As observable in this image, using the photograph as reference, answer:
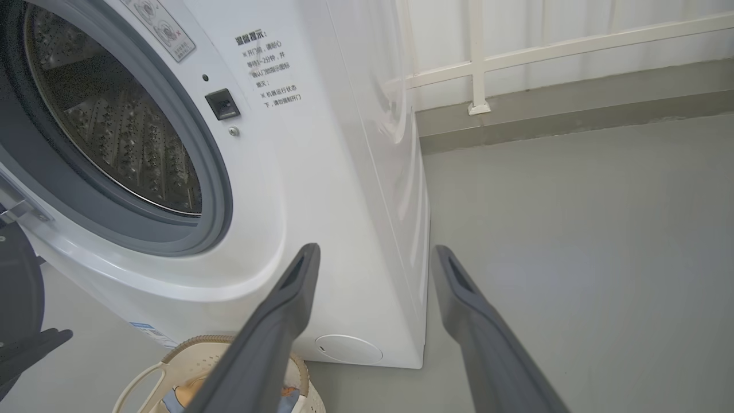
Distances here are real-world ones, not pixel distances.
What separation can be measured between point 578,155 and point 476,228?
0.409 metres

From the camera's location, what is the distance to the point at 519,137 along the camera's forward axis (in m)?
0.919

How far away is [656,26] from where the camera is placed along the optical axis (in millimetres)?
724

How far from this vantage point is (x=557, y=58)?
903 millimetres

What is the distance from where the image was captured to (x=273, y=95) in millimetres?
187

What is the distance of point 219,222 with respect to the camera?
0.318 m

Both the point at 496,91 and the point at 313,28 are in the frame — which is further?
the point at 496,91

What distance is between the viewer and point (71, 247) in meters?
0.408

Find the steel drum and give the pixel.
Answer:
(114, 132)

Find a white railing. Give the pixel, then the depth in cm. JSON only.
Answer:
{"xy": [476, 57], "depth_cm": 84.9}

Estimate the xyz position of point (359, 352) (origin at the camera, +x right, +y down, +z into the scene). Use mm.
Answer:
(-7, 227, 432)

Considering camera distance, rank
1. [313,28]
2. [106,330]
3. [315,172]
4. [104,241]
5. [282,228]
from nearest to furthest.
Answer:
[313,28], [315,172], [282,228], [104,241], [106,330]

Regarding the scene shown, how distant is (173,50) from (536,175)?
829mm

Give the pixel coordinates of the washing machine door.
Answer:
(18, 286)

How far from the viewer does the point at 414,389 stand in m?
0.433

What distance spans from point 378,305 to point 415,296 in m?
0.086

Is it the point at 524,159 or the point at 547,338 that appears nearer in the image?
the point at 547,338

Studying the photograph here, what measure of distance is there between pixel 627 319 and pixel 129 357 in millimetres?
1000

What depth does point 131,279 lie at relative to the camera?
0.427 m

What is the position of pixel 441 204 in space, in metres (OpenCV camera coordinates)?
(0.214, -0.004, 0.773)
